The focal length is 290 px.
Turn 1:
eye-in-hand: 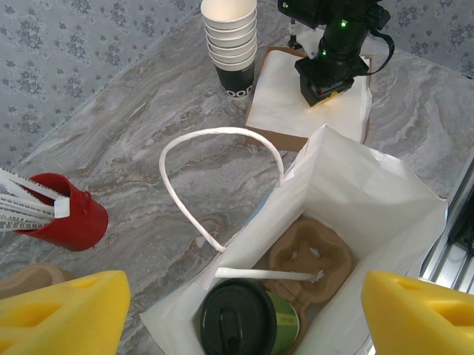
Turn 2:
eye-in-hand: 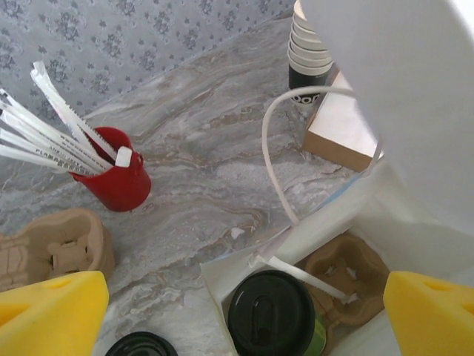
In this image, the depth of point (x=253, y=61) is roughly 27.2 inches.
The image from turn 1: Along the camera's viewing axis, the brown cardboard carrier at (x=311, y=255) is 17.9 inches out.
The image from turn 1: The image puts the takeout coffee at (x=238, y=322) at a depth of 11.2 inches.
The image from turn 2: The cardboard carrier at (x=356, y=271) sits 16.8 inches from the camera.
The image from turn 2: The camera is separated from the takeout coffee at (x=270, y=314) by 10.7 inches.
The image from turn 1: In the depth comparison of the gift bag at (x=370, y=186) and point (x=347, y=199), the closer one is the gift bag at (x=370, y=186).
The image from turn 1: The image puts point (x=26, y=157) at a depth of 23.5 inches.
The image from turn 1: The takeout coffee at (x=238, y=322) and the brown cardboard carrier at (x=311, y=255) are 8.1 inches apart.
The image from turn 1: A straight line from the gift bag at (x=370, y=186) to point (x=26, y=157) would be 25.8 inches long.
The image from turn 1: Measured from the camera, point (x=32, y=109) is 22.8 inches away.
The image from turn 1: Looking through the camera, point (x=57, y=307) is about 2.7 inches away.
